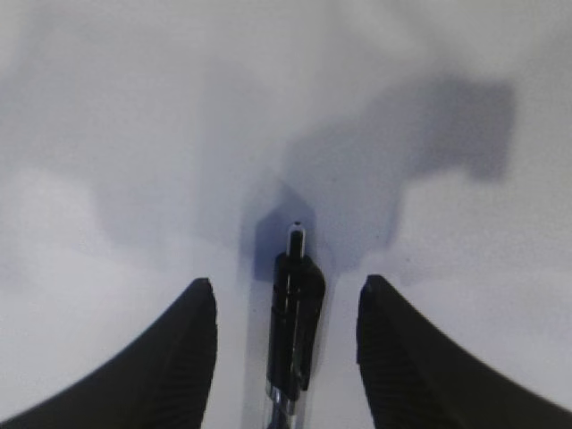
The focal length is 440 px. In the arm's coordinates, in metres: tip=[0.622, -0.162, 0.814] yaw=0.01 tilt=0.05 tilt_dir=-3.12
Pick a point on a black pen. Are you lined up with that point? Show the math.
Black pen: at (295, 332)
Spot straight below the gripper: (284, 274)
Error right in the image ≈ 0.003 m
Error up in the image ≈ -0.018 m
Image right, in the arm's axes = (cos(yaw), sin(yaw)) = (cos(0.01), sin(0.01)) = (1.000, 0.010)
Image up, in the arm's axes = (-sin(yaw), cos(yaw)) = (-0.010, 1.000)
Move = error right × image right + error up × image up = 0.003 × (1.000, 0.010) + (-0.018) × (-0.010, 1.000) = (0.003, -0.018) m
New position = tip + move = (0.622, -0.162) + (0.003, -0.018) = (0.625, -0.180) m
Length of the move = √(0.003² + (-0.018)²) = 0.018 m
Lined up (within 0.02 m)? 0.018 < 0.02, so yes
